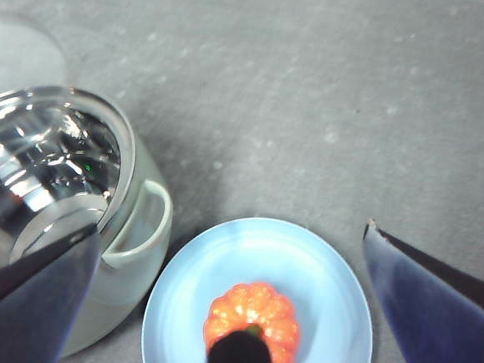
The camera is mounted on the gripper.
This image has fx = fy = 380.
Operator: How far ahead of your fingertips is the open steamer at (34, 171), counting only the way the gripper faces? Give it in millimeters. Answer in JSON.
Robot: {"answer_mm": 280}
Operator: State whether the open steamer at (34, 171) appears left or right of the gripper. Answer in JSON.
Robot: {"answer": "left"}
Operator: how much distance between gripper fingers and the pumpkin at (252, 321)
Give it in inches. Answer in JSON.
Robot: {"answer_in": 7.7}
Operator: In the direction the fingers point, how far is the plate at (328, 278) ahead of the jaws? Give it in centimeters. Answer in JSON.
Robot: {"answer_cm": 18.0}
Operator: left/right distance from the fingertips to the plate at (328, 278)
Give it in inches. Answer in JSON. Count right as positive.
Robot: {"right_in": 3.6}
